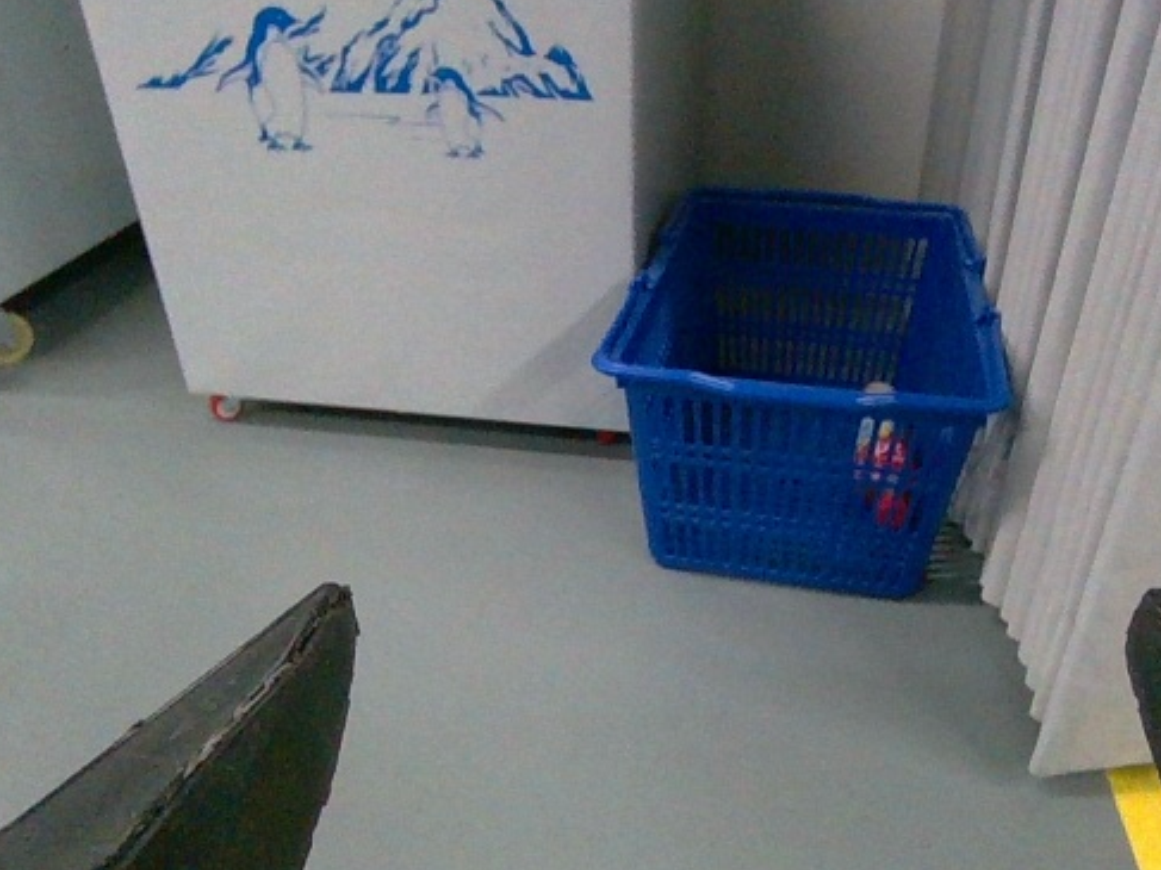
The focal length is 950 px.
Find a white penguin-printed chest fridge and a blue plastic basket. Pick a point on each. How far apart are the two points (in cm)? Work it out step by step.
White penguin-printed chest fridge: pixel (394, 51), depth ≈ 81.8 cm
Blue plastic basket: pixel (785, 482), depth ≈ 83.4 cm
Gap in the image plane ≈ 50.6 cm
Depth gap = 83.4 - 81.8 = 1.6 cm
Total distance = √(gap in the image plane² + depth gap²) = √(50.6² + 1.6²) = 50.6 cm
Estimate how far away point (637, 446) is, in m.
0.837
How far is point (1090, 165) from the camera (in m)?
0.638
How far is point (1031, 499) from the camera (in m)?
0.744
